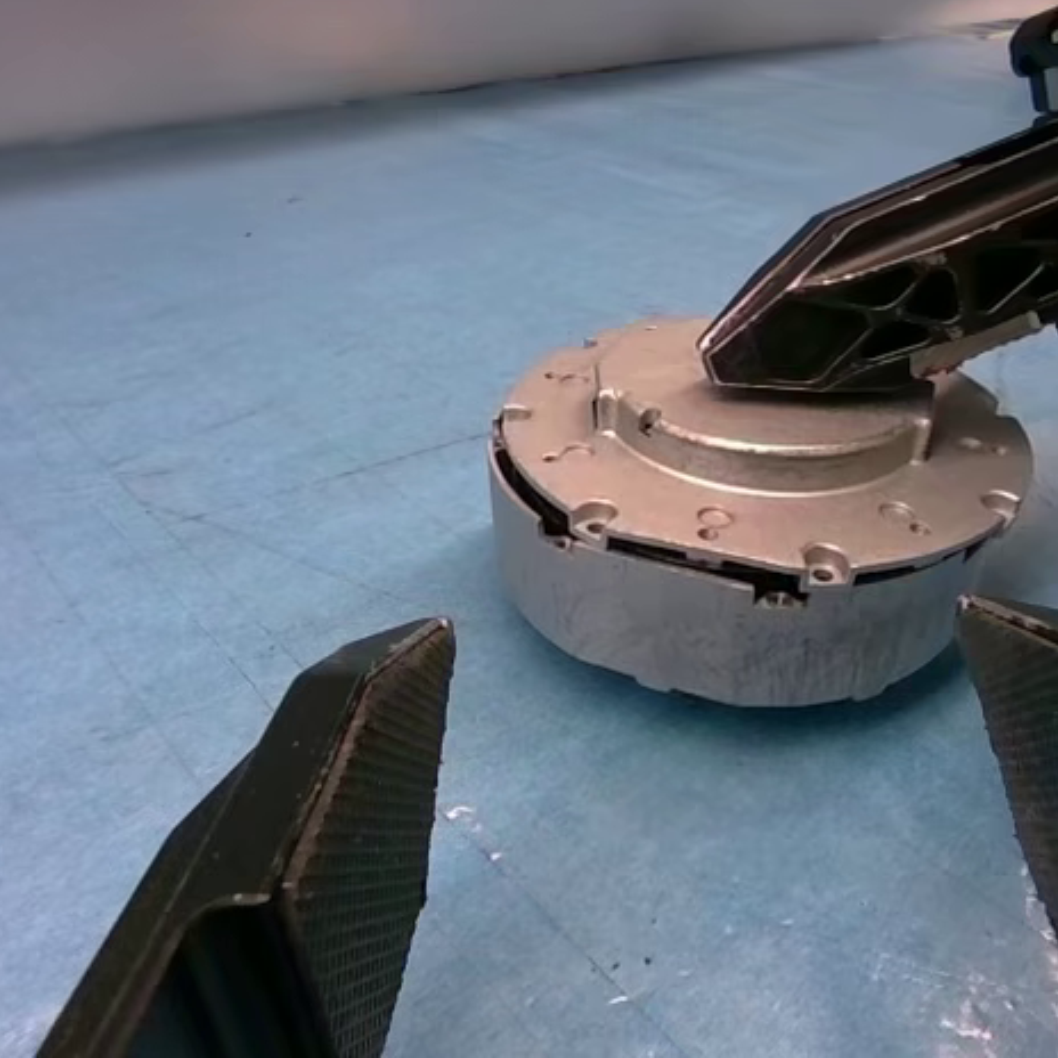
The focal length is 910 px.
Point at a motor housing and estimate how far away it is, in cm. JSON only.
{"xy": [735, 614], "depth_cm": 12.8}
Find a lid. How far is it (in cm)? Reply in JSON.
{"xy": [769, 454], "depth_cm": 13.7}
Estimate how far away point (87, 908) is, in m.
0.118
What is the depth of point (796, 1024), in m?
0.110
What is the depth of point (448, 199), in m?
0.377
